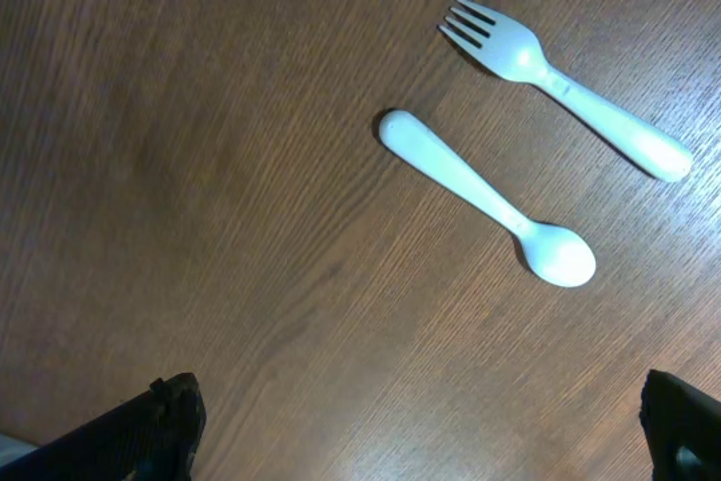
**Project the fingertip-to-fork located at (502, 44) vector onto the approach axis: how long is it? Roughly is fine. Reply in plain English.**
Roughly 17 centimeters.

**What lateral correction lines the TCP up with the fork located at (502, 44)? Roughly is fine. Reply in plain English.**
4 centimeters right, more or less.

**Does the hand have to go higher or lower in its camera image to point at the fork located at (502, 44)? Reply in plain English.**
Up, as the camera sees it.

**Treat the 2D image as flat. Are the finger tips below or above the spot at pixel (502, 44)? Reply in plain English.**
The finger tips appear below the spot at pixel (502, 44) in the 2D image.

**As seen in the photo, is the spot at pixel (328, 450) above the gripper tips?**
No.

